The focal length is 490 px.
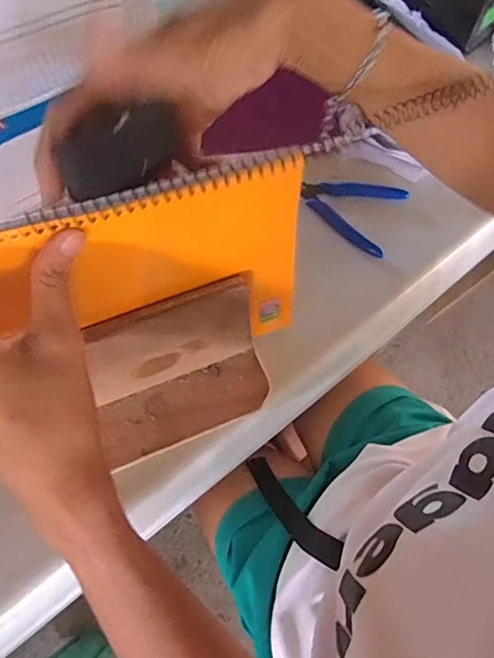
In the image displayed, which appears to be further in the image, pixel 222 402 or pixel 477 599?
pixel 222 402

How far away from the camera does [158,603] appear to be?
10.16 inches

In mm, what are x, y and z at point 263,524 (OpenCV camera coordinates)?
(20, 210, 533)

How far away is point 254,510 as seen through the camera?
0.546 metres

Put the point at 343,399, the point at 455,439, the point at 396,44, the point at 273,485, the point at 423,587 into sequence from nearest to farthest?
1. the point at 423,587
2. the point at 396,44
3. the point at 455,439
4. the point at 273,485
5. the point at 343,399

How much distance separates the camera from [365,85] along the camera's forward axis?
0.285 metres

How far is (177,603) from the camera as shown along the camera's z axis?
270 mm

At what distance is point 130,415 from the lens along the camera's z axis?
1.335 ft

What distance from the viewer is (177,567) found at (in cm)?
107.3

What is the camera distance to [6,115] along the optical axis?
403mm

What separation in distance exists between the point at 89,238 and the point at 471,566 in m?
0.252

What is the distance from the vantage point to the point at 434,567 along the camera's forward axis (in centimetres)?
24.1

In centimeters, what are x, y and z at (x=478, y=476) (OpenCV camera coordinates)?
(13.5, 8.6, 28.0)

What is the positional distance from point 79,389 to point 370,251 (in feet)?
1.057

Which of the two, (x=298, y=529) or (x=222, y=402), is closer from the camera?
(x=222, y=402)

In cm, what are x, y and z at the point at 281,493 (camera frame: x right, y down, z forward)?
(4.1, 18.1, 54.6)

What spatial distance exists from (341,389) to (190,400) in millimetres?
288

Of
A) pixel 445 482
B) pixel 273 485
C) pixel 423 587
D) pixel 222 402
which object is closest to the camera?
pixel 423 587

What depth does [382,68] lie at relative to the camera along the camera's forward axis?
0.276 m

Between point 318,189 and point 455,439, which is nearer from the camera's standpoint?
point 455,439

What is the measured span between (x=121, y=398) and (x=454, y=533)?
0.268 metres

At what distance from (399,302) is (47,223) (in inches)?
13.47

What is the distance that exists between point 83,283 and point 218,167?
0.342 feet
